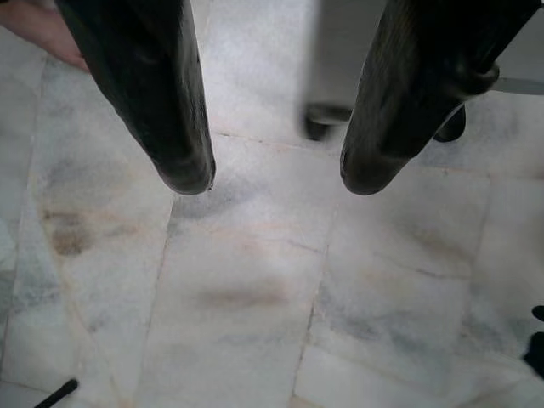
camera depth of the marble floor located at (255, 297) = 26 inches
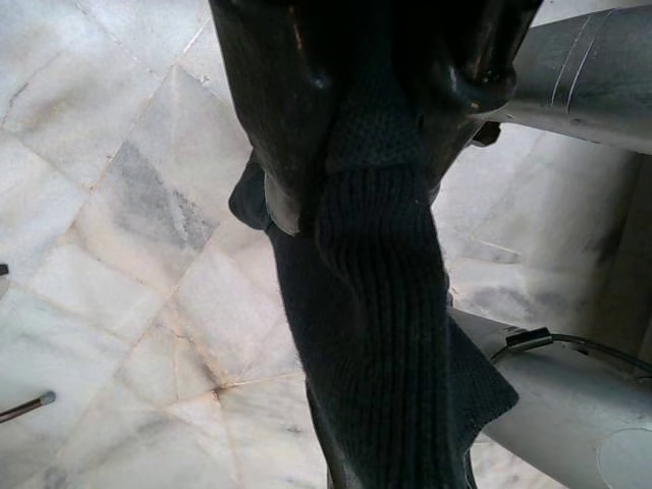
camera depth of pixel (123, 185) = 32 inches
